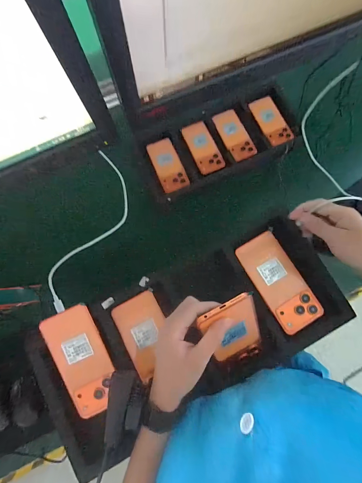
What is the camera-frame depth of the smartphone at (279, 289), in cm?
41.2
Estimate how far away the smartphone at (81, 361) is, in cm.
37.4
